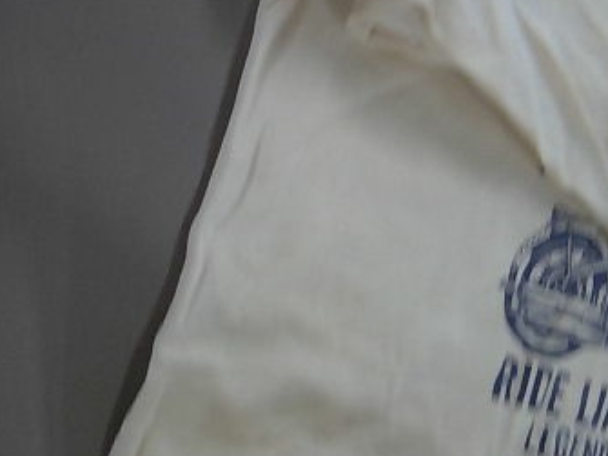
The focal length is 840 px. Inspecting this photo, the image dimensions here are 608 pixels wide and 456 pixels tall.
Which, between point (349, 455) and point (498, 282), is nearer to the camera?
point (349, 455)

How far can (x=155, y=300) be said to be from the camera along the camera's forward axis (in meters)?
0.29

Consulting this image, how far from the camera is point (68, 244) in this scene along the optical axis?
27.7cm

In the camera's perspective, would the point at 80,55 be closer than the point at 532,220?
Yes

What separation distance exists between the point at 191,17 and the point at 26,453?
6.13 inches

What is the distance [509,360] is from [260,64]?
15.0cm

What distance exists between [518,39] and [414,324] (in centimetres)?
11.5

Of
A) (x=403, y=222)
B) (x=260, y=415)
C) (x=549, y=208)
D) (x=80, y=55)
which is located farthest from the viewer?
(x=549, y=208)

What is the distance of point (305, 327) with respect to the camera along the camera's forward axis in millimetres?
302

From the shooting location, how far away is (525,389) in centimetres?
34.2

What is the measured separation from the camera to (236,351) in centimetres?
29.2

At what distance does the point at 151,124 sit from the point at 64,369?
0.09 meters

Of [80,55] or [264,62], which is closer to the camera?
[80,55]

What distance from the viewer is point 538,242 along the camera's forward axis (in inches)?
13.42

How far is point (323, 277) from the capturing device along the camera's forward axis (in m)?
0.31

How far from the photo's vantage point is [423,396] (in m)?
0.32

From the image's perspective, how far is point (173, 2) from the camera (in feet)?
0.94

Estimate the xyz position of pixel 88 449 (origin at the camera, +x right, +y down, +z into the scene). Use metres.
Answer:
(-0.071, 0.073, 0.277)

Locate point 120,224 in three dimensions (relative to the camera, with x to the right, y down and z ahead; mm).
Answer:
(-62, -1, 283)

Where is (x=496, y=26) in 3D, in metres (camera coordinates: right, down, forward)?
(0.072, -0.076, 0.321)

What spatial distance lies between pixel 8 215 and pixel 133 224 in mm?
42

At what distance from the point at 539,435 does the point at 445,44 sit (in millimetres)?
156

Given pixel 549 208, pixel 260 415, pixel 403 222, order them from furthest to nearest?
pixel 549 208, pixel 403 222, pixel 260 415
